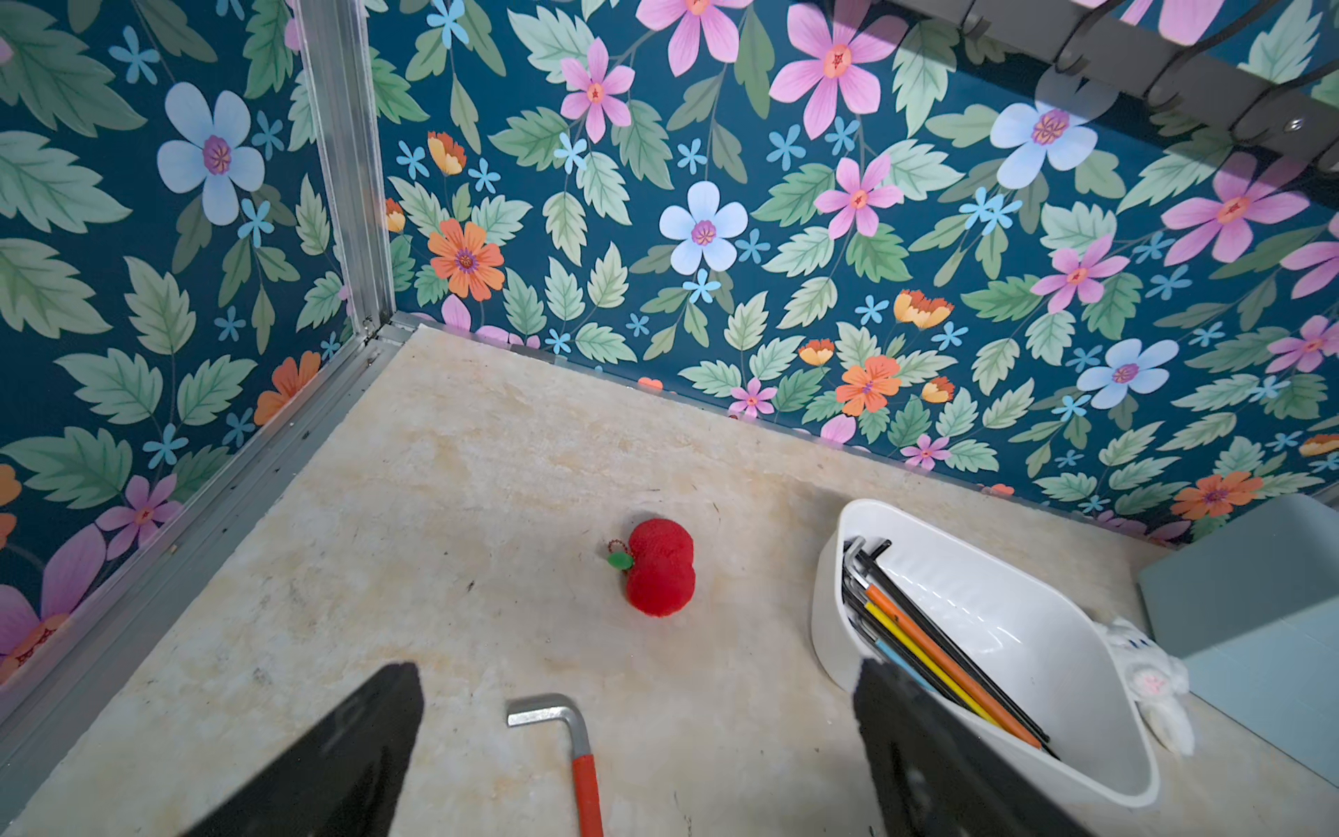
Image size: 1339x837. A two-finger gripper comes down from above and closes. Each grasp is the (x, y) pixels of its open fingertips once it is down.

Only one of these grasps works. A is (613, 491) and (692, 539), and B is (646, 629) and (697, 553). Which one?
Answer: B

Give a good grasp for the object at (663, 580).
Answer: [[598, 561], [699, 587]]

